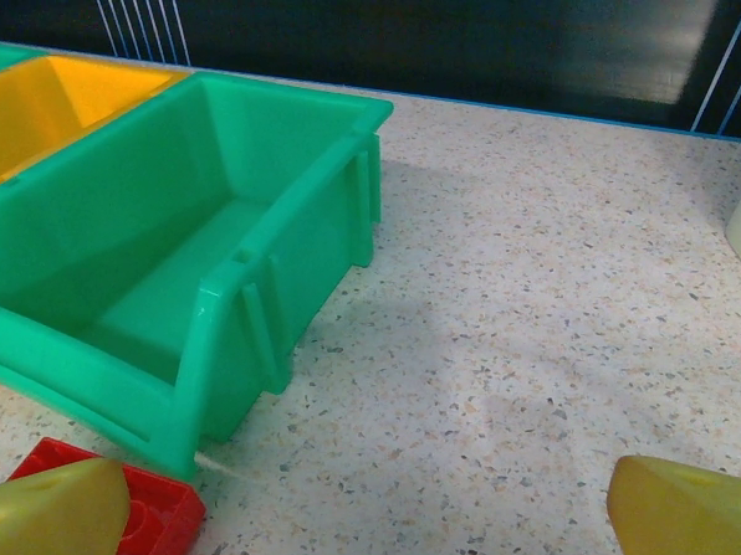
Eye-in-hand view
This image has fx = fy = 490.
Question: Is the yellow bin at (24, 112) neither right of the centre nor in the exact middle of the photo?
Answer: Yes.

Question: In normalised coordinates running from -1 at the left edge to +1 at the right edge, is the red lego at (167, 512)'s horizontal coordinate negative or positive?
Answer: Negative.

